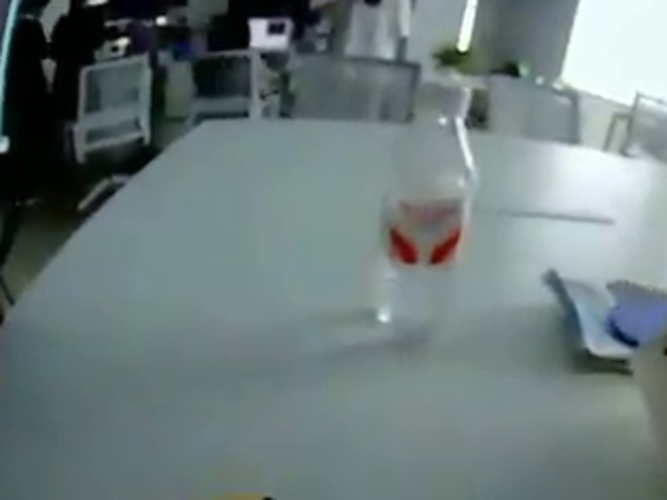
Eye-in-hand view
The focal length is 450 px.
Prompt: Could you estimate how far pixel (x=617, y=335) is from the camera? Give it in m. Use a full sentence.
Response: The distance between the lens and pixel (x=617, y=335) is 0.300 m.

Prompt: How long would a straight line from pixel (x=617, y=335) to pixel (x=392, y=460) be? Give it in m. Use a full sentence.
Response: A straight line from pixel (x=617, y=335) to pixel (x=392, y=460) would be 0.217 m long.

Prompt: I'm checking: pixel (x=392, y=460) further than 0.5 m from the camera? Write 1 for yes and 0 for no.
Response: 0

Prompt: distance from camera to pixel (x=496, y=43)? Give it in m. Use a full sentence.
Response: The camera is separated from pixel (x=496, y=43) by 5.353 m.

Prompt: Is pixel (x=665, y=467) further back in the scene than pixel (x=170, y=41)? Write 1 for yes and 0 for no.
Response: 0

